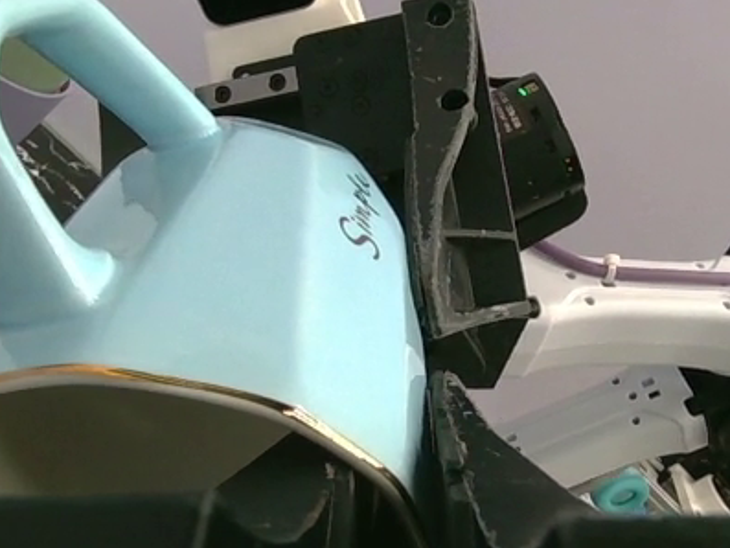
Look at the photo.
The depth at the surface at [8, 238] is 98 millimeters.
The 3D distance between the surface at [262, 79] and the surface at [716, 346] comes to 311 millimeters.
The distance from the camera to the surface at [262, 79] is 248 millimeters.
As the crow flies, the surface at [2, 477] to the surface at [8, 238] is 50 millimeters.
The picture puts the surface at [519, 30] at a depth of 683 millimeters.
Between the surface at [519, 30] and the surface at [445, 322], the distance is 596 millimeters.
